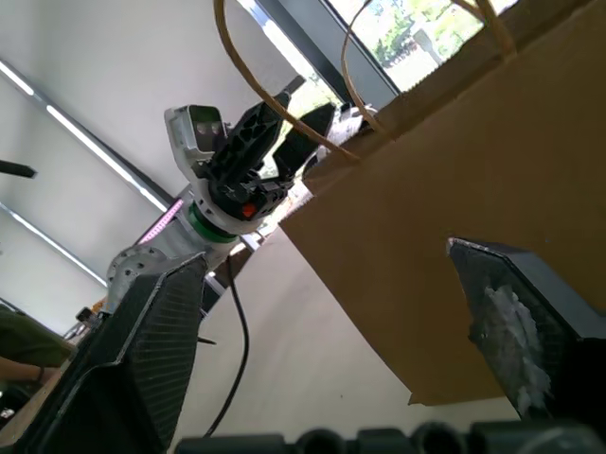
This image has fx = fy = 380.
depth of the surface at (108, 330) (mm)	65
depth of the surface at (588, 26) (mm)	116
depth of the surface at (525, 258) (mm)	76
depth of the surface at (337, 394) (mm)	284
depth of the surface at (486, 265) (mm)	83
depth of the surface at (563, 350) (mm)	61
